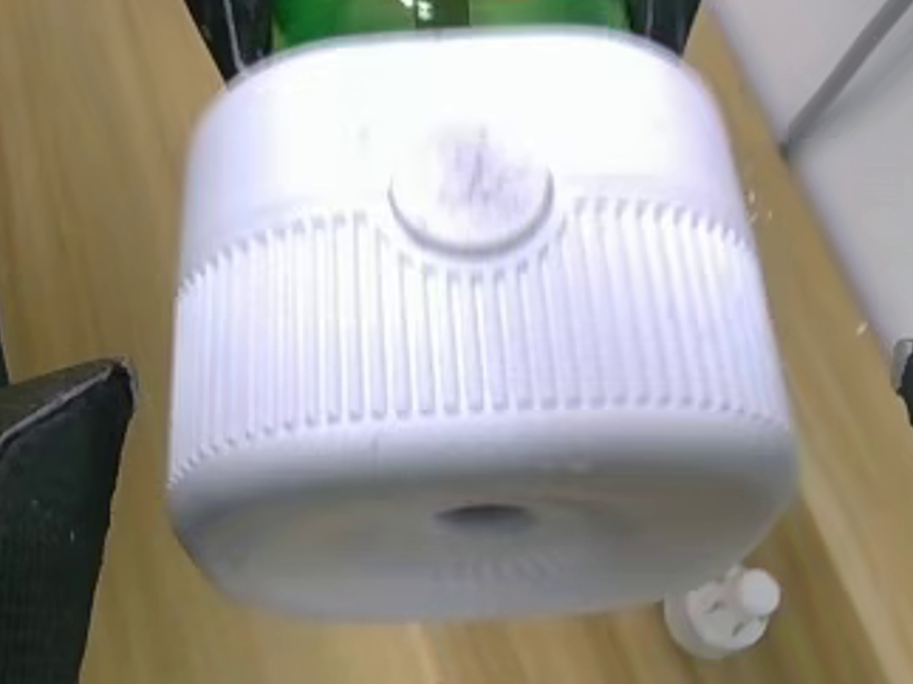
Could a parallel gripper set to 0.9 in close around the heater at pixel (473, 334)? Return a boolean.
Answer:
False
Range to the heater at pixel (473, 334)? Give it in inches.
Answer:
Roughly 3.3 in from the viewpoint.
